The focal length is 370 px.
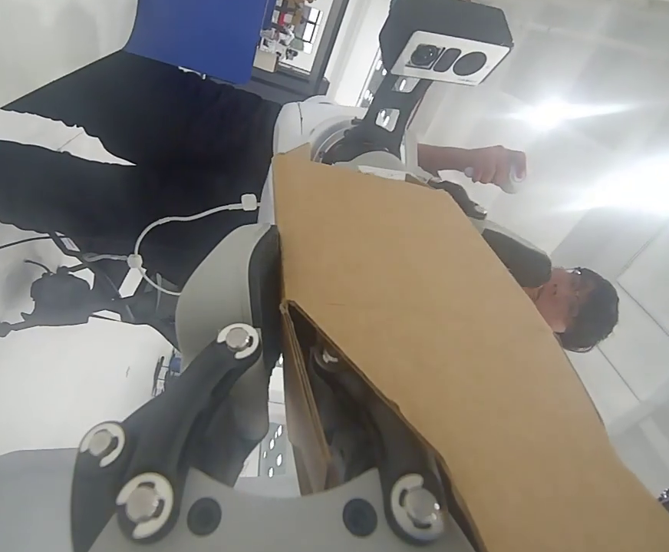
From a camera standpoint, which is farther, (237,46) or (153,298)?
(153,298)

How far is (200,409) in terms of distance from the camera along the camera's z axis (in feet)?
0.243

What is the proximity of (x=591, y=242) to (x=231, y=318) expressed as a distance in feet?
22.052

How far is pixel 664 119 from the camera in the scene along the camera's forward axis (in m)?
4.726

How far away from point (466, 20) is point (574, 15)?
7468mm

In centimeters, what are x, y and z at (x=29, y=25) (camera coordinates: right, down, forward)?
(-21.3, -17.7, 21.6)

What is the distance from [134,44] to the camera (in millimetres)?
424

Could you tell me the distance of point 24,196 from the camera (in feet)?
2.076

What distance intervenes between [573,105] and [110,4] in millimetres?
6858

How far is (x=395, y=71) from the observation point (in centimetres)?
21.2

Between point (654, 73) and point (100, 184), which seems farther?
point (654, 73)

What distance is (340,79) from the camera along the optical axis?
22.047 feet

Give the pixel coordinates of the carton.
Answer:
(423, 356)

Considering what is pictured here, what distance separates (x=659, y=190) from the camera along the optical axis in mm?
4872

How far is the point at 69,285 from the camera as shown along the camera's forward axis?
1492 millimetres

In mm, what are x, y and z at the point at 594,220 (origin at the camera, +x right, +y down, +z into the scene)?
(3763, -802, 5647)

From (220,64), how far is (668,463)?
549.8 cm

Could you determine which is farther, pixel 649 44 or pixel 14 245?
pixel 649 44
